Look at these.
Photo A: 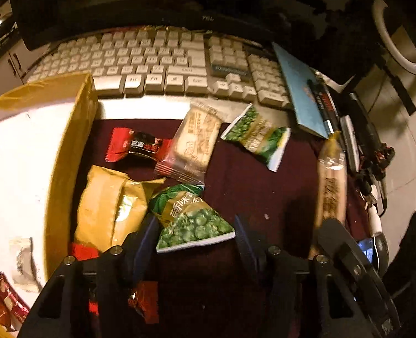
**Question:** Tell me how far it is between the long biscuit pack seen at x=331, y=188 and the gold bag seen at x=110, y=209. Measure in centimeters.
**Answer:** approximately 14.0cm

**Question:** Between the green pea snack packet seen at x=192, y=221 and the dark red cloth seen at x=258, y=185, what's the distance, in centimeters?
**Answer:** approximately 8.7cm

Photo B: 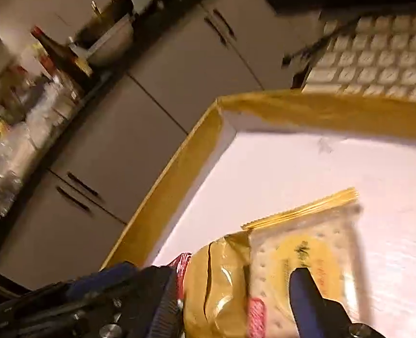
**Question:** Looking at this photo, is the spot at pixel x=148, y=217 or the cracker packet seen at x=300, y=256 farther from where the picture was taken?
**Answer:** the spot at pixel x=148, y=217

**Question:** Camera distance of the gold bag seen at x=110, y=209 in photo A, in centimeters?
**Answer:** approximately 9.3cm

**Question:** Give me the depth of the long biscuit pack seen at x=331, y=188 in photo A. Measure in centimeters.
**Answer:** approximately 8.5cm

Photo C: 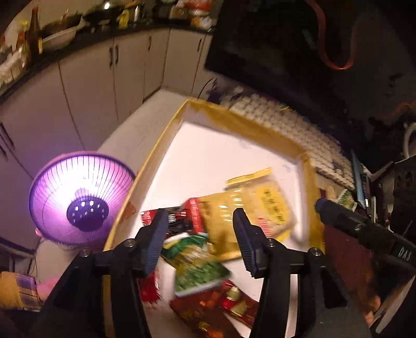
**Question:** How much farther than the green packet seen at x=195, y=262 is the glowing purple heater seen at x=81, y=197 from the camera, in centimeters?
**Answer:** approximately 26.4cm

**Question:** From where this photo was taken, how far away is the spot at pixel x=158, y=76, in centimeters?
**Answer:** approximately 133.8cm

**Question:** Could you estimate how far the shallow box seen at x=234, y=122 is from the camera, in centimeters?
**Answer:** approximately 24.5cm

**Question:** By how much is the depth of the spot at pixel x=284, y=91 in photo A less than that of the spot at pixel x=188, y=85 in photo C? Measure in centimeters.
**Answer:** 127.8cm

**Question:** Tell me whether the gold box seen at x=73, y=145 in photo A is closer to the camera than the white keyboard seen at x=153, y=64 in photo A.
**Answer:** yes

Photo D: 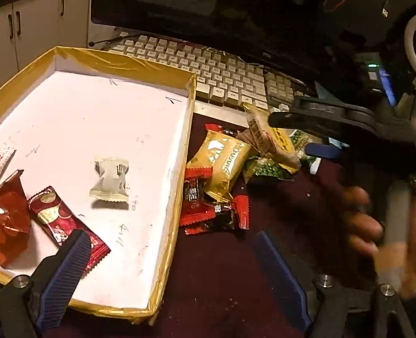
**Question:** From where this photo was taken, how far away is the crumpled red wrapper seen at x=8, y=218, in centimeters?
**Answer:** approximately 12.8cm

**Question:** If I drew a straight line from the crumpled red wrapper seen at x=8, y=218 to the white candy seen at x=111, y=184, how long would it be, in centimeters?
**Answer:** approximately 9.2cm

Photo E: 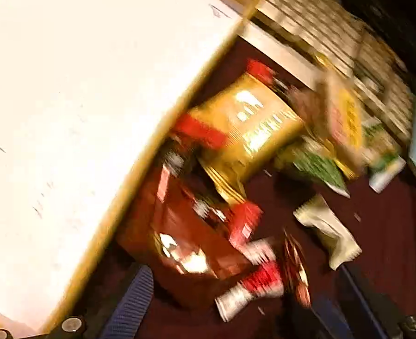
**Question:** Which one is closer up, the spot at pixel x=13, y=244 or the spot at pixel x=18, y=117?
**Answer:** the spot at pixel x=13, y=244

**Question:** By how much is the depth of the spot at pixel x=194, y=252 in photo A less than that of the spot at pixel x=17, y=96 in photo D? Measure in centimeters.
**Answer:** 10.3cm

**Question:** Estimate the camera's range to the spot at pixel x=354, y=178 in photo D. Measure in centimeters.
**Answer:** approximately 19.1cm

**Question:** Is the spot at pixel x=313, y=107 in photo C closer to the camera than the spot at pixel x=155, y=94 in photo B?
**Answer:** yes

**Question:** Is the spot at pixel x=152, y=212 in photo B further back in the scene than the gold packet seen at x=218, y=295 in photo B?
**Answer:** yes

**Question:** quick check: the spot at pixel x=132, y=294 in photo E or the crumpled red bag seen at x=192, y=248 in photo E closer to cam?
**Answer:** the spot at pixel x=132, y=294 in photo E

